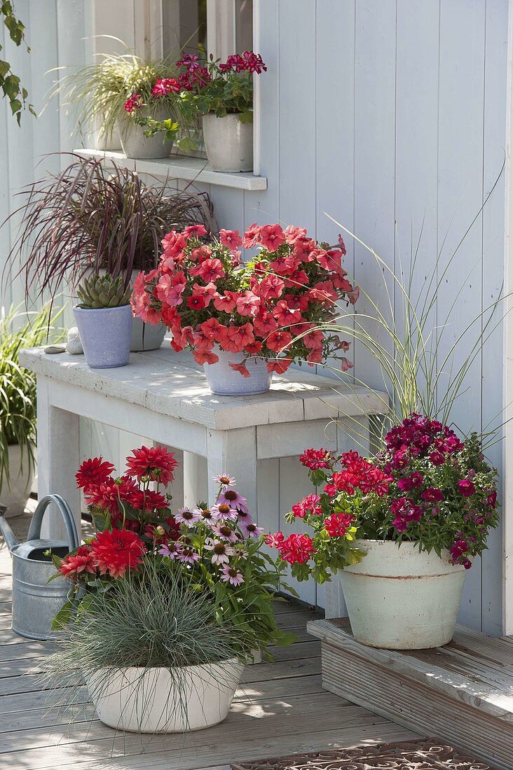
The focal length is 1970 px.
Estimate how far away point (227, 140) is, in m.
6.36
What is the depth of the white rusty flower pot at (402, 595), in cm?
459.1
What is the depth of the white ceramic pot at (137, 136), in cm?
707.4
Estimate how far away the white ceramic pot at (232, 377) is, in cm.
526.2
